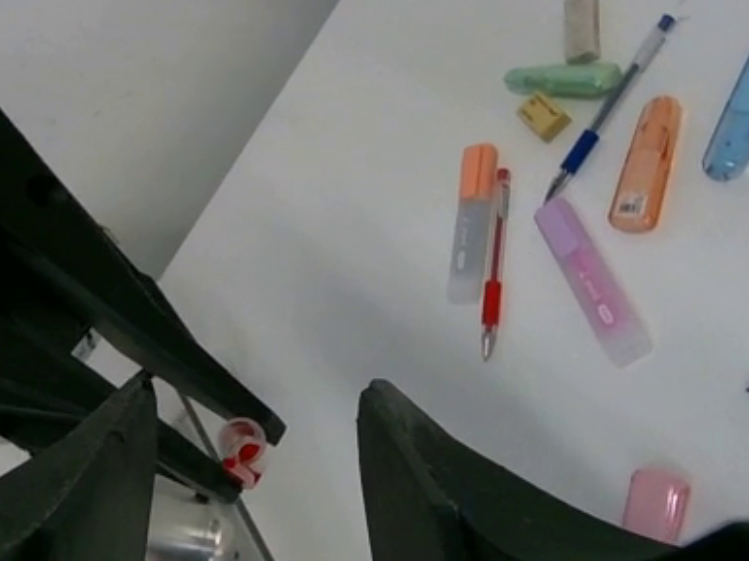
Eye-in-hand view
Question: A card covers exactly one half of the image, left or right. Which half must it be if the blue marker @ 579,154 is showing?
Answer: Left.

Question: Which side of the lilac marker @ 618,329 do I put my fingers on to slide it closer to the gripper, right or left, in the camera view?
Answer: Right.

